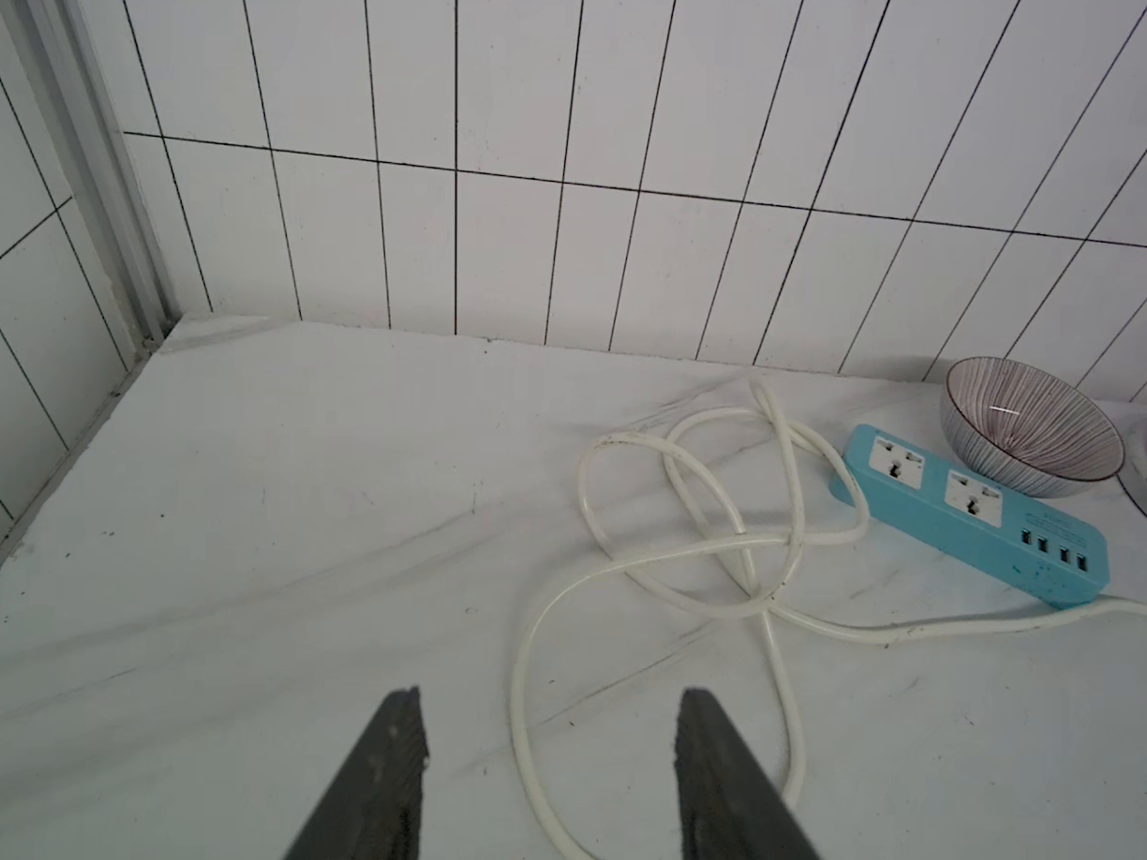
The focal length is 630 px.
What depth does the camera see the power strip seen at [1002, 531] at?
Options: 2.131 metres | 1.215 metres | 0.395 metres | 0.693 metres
0.395 metres
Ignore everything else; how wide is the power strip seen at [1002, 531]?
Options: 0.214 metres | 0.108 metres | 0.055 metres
0.055 metres
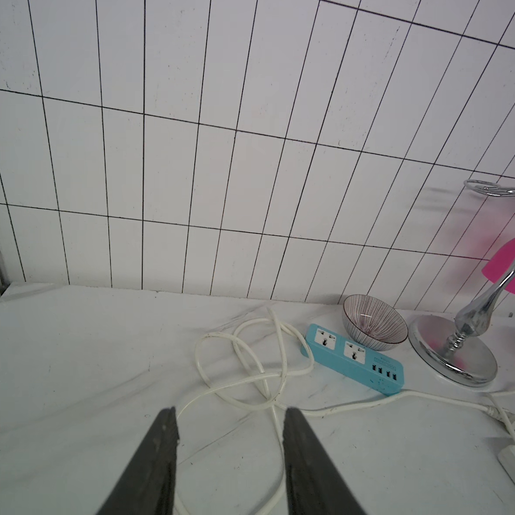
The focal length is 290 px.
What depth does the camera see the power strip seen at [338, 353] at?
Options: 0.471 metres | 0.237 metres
0.471 metres
